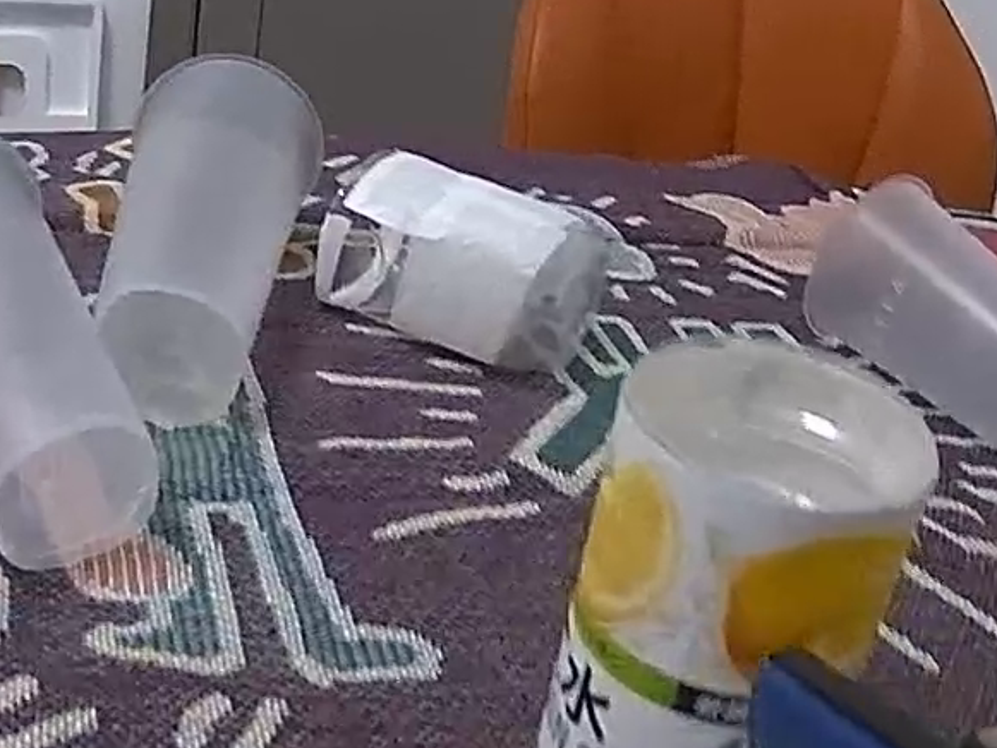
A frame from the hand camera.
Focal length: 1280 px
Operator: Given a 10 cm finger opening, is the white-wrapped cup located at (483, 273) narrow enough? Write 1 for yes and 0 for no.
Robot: 1
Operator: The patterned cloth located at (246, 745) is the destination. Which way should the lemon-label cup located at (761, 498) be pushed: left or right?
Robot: Left
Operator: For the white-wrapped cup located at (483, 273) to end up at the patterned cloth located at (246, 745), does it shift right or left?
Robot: Left
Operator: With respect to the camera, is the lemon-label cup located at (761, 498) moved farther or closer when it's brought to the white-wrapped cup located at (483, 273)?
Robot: Farther
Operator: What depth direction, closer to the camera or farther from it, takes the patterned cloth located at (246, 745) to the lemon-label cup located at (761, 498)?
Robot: Closer
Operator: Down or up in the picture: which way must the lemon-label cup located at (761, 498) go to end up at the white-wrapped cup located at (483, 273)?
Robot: Up
